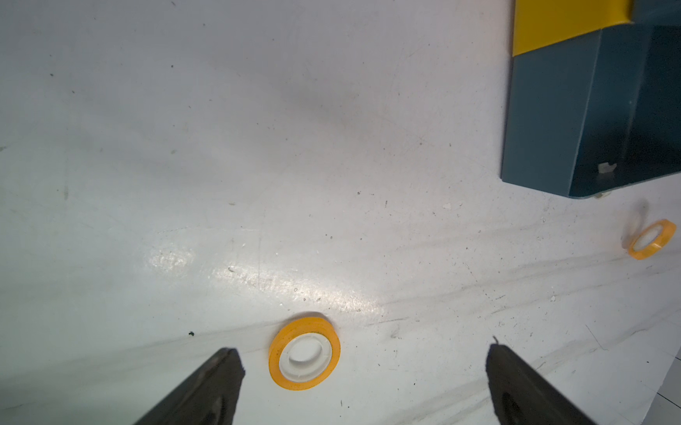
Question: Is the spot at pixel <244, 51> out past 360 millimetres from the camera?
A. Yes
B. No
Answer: B

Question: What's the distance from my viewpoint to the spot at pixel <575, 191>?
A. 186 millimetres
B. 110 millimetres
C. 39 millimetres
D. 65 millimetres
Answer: A

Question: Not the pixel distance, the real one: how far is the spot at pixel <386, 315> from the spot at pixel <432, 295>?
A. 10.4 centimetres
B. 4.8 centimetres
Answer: B

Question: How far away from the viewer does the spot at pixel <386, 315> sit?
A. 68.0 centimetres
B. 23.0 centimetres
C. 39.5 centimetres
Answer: B

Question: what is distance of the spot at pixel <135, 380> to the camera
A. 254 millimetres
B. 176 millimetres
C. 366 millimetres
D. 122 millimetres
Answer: B

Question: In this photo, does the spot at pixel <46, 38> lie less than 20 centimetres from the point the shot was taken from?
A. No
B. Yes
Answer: B

